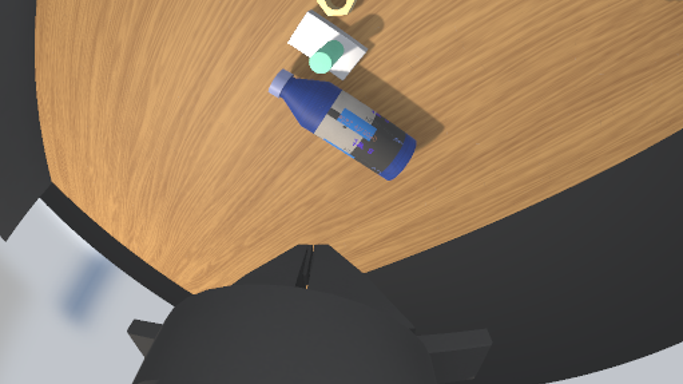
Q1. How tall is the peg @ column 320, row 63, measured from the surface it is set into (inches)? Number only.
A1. 1.8

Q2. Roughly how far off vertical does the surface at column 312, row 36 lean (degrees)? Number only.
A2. 90

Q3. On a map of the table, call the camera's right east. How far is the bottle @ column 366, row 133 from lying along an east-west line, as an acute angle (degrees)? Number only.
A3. 30

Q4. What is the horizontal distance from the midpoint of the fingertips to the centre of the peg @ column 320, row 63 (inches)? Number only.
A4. 2.2

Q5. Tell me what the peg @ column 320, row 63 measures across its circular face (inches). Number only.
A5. 0.8

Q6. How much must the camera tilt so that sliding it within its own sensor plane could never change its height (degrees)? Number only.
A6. 45

